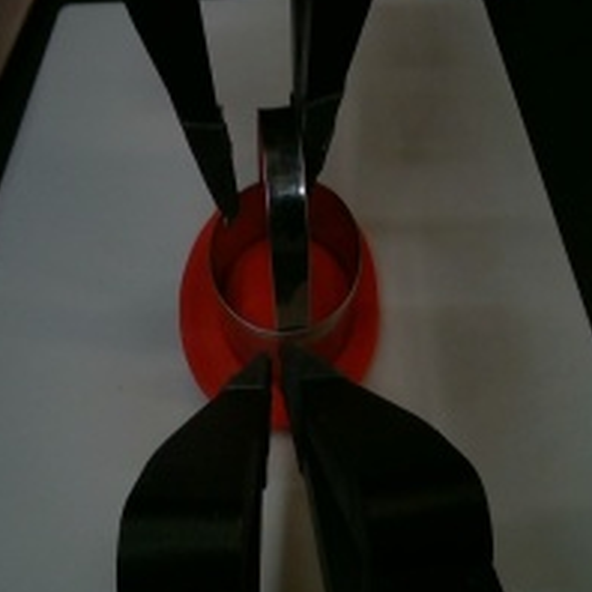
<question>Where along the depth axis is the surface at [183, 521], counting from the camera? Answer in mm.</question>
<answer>71 mm</answer>
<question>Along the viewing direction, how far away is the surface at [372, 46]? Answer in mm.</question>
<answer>265 mm</answer>
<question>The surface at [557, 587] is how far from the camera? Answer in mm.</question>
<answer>150 mm</answer>
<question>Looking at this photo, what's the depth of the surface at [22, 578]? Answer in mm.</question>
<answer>148 mm</answer>
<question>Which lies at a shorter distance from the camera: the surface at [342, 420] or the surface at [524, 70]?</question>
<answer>the surface at [342, 420]</answer>
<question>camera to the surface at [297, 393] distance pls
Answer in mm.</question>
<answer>121 mm</answer>
